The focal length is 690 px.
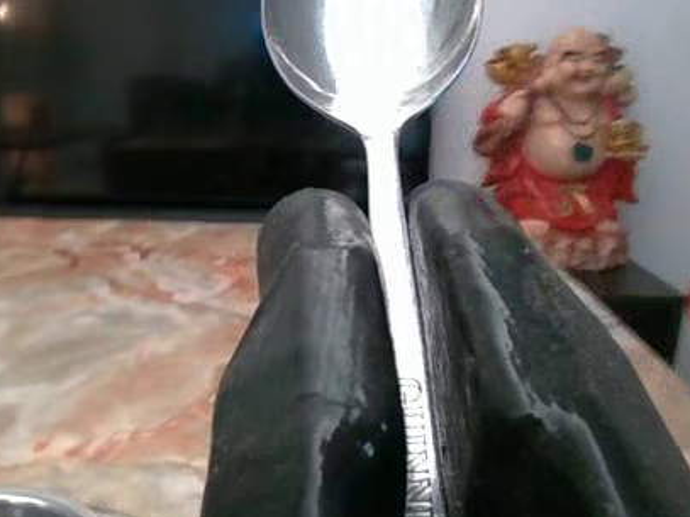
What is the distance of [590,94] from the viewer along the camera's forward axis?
1.324 metres

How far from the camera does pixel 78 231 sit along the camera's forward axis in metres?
0.927

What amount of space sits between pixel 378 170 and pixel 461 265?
43mm

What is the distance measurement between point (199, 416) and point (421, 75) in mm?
390

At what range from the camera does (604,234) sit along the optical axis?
133.7 cm

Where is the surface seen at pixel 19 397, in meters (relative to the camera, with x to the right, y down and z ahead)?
(-0.236, 0.101, 0.482)

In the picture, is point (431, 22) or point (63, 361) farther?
point (63, 361)

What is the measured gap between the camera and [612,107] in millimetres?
1352

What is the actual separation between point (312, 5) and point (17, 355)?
51.7 centimetres

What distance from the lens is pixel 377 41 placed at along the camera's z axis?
0.394 feet

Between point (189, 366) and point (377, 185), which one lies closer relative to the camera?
point (377, 185)

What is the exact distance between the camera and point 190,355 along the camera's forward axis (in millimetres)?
558

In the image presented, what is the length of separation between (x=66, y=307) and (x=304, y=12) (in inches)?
23.54

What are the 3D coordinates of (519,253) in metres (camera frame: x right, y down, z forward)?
(0.019, -0.001, 0.077)

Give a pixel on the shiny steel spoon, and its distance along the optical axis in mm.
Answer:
(370, 0), 121 mm

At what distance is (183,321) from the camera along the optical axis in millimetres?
625

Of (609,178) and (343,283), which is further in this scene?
(609,178)

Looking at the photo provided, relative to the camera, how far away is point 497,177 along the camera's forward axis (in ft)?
4.516
